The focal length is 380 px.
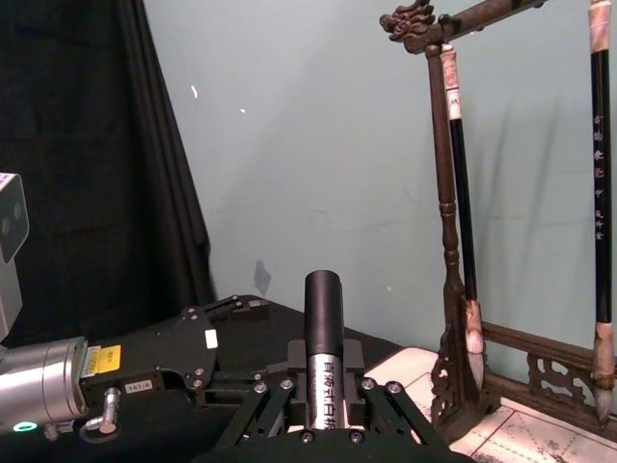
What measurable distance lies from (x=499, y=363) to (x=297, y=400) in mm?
323

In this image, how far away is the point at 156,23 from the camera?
0.871m

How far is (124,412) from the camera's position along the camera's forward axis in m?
0.449

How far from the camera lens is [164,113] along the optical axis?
0.865 metres

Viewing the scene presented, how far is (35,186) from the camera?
2.515 ft

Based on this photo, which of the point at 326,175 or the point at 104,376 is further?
the point at 326,175

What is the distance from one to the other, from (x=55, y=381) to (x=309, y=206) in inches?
16.30

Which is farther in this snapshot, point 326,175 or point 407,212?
point 326,175

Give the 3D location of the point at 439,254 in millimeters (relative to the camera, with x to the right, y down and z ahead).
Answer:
(155, 26, 441)

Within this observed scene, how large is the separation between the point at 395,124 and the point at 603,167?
26.5 centimetres

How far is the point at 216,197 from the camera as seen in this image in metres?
0.838

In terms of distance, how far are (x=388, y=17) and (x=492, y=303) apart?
297 mm

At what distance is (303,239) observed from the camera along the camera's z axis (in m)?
0.634

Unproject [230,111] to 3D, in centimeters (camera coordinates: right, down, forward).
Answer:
(-14.2, -22.6, 71.3)

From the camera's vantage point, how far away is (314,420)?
143 mm

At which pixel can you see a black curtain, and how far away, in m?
(87, 146), 0.822 m

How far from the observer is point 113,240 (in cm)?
86.4

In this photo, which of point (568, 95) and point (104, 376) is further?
point (568, 95)
